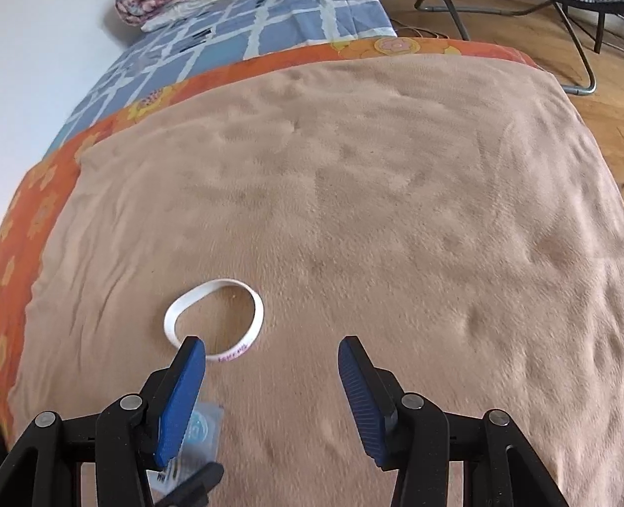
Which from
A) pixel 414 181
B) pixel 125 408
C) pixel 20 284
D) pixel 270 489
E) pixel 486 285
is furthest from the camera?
pixel 20 284

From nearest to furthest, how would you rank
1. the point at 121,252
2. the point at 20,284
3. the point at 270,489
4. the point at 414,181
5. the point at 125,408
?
the point at 125,408 → the point at 270,489 → the point at 414,181 → the point at 121,252 → the point at 20,284

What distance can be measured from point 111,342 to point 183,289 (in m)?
0.086

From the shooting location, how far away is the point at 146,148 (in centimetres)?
31.1

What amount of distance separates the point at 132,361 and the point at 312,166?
21.0cm

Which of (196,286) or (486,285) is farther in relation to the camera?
(196,286)

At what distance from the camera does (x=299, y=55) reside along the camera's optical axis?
1.161 feet

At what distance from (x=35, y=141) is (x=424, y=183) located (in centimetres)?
105.0

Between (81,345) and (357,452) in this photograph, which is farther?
(81,345)

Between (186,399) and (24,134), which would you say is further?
(24,134)

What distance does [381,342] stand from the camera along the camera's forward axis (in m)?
0.169

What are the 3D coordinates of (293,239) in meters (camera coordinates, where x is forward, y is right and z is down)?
(0.211, -0.012, -0.010)

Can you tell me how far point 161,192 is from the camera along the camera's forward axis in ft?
0.883

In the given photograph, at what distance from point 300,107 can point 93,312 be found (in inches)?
10.94

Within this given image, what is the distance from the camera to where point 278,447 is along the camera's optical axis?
152 millimetres

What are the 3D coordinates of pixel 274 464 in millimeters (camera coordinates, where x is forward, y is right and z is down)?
(148, -18, 123)

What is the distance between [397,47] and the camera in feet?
1.061

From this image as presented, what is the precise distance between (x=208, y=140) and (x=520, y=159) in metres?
0.289

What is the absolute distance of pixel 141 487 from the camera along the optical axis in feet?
0.136

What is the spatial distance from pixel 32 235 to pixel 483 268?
25.15 inches

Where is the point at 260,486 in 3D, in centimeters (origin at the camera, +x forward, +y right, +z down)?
(14.2, -2.6, 13.8)

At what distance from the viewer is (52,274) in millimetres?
277

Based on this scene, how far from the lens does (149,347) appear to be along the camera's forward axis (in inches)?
7.91
